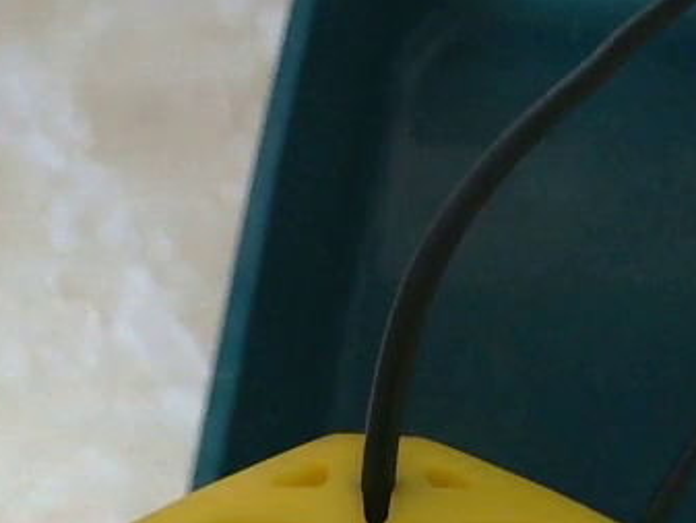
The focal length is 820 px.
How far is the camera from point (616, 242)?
0.217m

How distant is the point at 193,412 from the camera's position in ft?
0.764

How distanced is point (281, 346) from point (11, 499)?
0.109 metres

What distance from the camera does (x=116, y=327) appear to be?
0.789 ft

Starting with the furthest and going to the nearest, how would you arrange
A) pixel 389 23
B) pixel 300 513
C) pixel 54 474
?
pixel 54 474 > pixel 389 23 > pixel 300 513

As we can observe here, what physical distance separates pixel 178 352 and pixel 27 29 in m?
0.118

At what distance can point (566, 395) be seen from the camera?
0.214 m

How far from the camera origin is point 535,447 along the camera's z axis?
0.701 ft

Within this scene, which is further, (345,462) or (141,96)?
(141,96)

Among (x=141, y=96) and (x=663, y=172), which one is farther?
(x=141, y=96)

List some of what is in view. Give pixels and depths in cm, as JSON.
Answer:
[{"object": "teal bin", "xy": [263, 300], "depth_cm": 17.2}]

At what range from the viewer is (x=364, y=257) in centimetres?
22.1

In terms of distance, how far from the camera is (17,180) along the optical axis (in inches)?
9.95

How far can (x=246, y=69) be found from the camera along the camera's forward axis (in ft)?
0.805

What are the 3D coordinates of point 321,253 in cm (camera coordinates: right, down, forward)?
(-0.6, -0.2, 19.7)

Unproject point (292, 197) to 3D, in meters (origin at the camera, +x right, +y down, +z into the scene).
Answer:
(-0.012, -0.014, 0.178)

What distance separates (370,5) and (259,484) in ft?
0.478

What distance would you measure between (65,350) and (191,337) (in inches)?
1.51
